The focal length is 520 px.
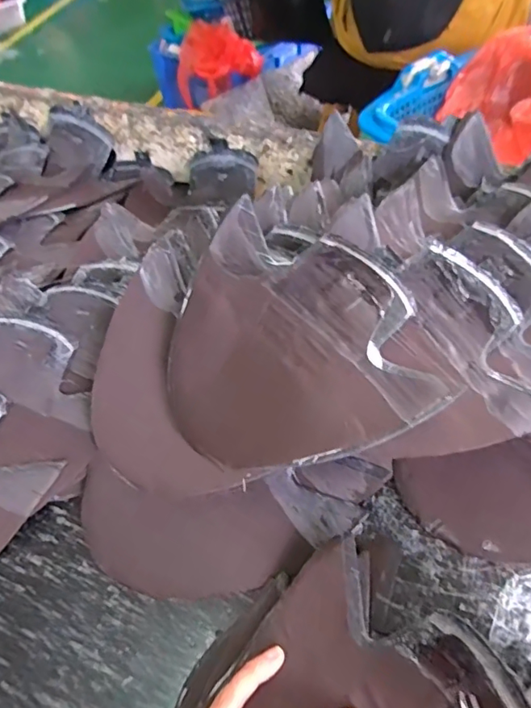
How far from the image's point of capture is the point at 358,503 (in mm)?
353

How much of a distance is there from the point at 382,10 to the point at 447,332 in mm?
973

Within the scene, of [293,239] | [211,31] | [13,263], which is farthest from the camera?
[211,31]

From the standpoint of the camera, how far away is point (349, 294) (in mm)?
354

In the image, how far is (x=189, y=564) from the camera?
0.340 m

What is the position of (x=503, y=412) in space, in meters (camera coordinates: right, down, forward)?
(0.151, 0.037, 0.326)

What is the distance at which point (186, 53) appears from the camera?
5.391ft

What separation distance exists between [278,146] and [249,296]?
0.754ft

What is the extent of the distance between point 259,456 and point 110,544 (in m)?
0.121

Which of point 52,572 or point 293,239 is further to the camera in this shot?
point 293,239

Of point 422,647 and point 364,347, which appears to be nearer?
point 422,647

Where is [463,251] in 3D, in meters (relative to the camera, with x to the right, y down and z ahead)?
(0.150, -0.078, 0.390)

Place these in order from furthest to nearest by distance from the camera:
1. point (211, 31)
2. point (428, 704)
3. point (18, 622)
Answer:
point (211, 31)
point (18, 622)
point (428, 704)

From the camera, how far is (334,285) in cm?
35.7

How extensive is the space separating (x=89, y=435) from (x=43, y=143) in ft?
1.339

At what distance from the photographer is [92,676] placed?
310mm

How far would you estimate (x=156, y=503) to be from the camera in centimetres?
35.3

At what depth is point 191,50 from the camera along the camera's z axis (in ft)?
5.369

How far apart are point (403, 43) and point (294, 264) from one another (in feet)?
3.154

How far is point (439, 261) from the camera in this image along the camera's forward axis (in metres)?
0.378

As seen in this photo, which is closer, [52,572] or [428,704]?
[428,704]

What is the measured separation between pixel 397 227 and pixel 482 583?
0.833ft

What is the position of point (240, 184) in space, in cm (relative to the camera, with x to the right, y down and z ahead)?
(-2.5, -17.4, 52.8)
